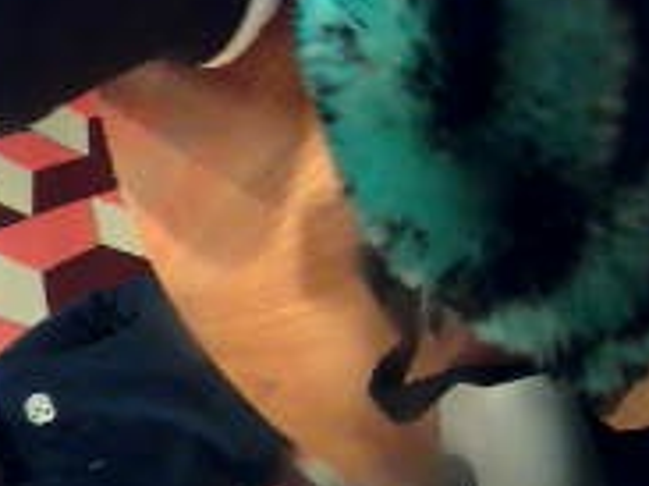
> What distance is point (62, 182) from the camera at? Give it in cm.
I'd estimate 92.6 cm.
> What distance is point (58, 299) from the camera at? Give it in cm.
I'd estimate 75.7 cm.
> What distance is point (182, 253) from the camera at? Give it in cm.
I'd estimate 16.8 cm.
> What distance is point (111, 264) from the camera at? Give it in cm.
I'd estimate 99.0 cm.
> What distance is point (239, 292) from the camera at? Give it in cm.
I'd estimate 15.1 cm.
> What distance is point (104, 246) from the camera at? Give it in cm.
I'd estimate 99.9 cm.
